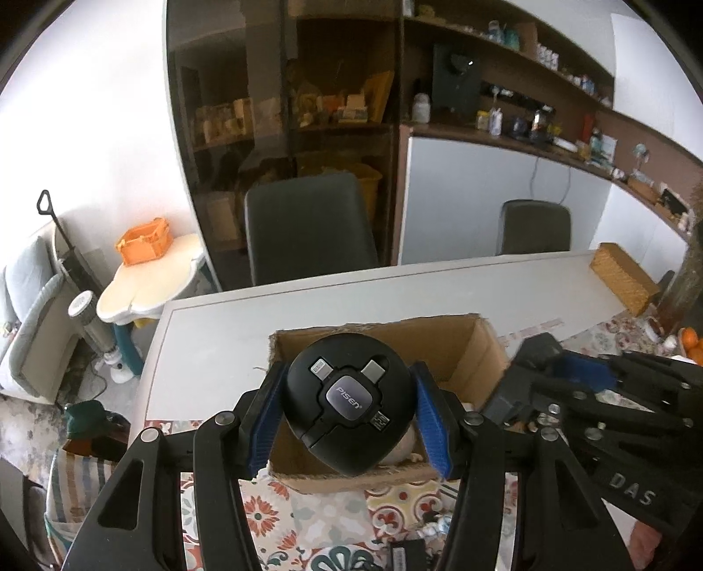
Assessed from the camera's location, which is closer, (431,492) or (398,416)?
(398,416)

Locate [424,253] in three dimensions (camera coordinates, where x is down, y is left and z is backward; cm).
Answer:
(-19.9, -33.3, -114.9)

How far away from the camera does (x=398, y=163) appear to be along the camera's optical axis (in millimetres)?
943

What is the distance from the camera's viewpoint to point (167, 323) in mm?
482

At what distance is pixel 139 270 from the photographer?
1062 millimetres

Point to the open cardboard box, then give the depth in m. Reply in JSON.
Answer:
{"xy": [461, 346], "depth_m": 0.315}

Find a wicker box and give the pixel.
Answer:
(621, 276)

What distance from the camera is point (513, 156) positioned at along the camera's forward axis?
874mm

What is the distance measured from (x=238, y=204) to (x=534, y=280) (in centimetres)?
110.9

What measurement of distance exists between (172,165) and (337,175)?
3.124 feet

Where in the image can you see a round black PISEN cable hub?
(352, 402)

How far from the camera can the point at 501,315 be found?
48.7 cm

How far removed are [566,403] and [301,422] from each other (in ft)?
0.364

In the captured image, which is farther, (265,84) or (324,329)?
(265,84)

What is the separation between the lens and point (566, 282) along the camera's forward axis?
56.5cm

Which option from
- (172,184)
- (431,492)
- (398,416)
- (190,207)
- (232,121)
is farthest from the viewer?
(172,184)

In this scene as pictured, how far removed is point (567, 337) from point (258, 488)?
622 millimetres

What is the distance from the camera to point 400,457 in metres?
0.275

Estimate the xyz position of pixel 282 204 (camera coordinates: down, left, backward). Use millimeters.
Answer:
(-282, 200, -762)

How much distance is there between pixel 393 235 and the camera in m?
1.189
